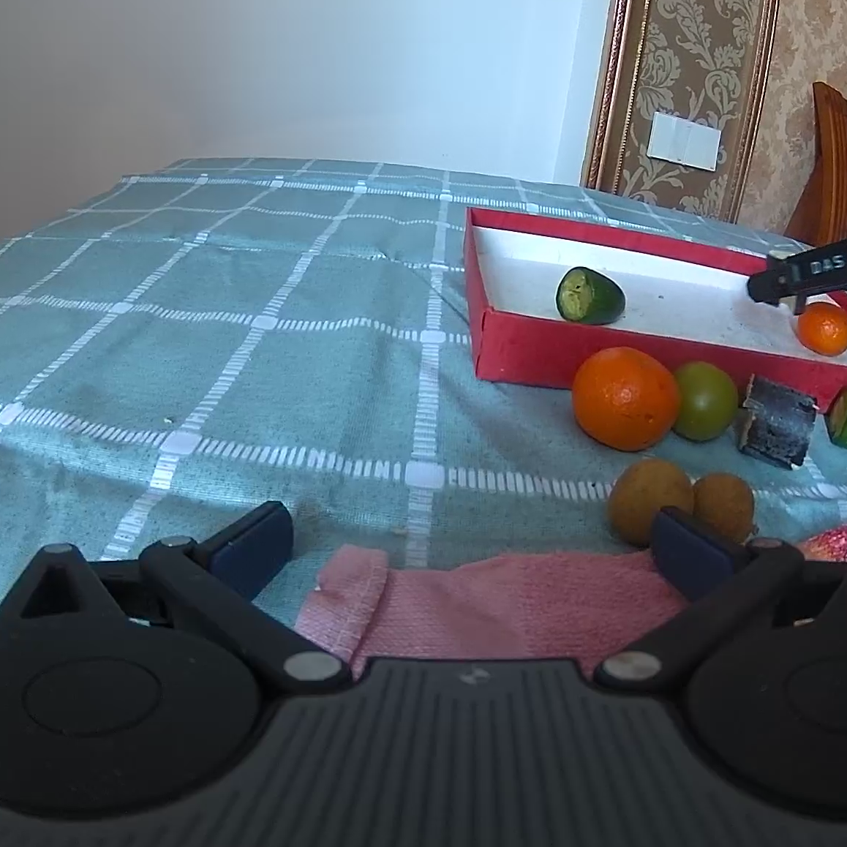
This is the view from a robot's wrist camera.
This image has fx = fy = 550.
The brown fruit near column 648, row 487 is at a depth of 15.9 centimetres.
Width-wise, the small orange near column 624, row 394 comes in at 4.2 centimetres.
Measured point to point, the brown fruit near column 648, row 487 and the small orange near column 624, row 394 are 4.6 centimetres apart.
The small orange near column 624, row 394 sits 19.6 centimetres from the camera.
